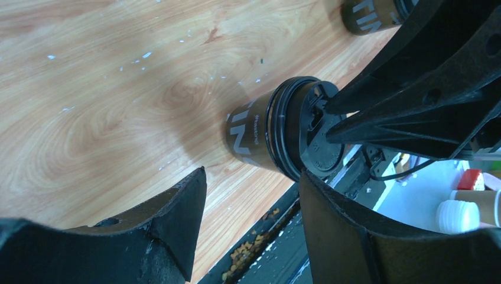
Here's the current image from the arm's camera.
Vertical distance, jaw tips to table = 4.8 in.
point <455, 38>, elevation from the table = 7.8 in.
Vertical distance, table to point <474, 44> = 8.4 in.
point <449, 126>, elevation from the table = 7.5 in.
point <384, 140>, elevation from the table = 6.0 in.
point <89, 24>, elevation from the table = 0.0 in.
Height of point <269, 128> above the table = 3.7 in.
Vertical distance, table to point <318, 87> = 4.5 in.
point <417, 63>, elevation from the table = 7.0 in.
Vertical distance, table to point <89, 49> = 0.0 in.
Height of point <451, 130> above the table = 7.5 in.
